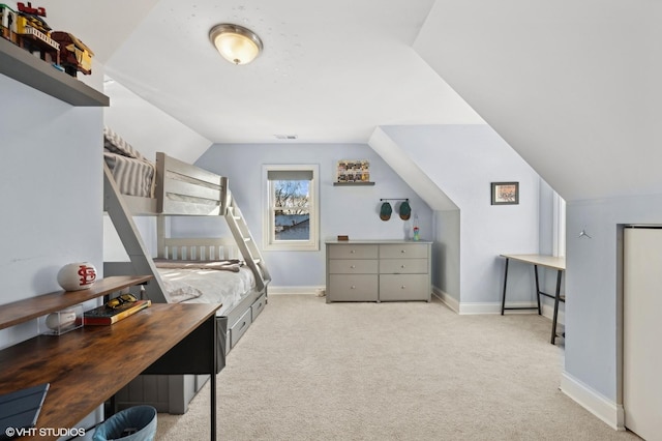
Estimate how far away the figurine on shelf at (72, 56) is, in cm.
123.6
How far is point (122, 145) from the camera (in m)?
2.12
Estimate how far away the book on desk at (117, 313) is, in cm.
145.0
